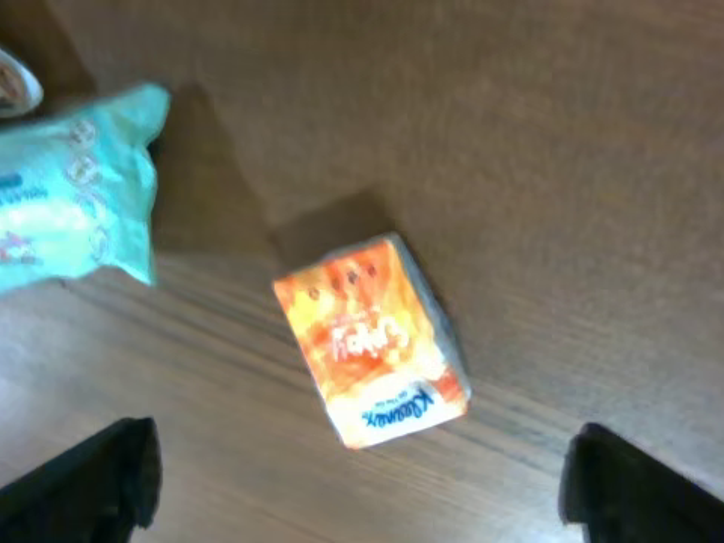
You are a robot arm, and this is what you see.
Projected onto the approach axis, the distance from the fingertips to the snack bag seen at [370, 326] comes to 3.3 in.
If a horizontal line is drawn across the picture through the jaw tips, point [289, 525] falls below it.
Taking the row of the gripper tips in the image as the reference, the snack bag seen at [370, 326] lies above it.
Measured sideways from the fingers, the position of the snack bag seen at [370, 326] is 0.2 in right.
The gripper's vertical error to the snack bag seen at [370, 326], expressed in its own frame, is 0.9 in down.
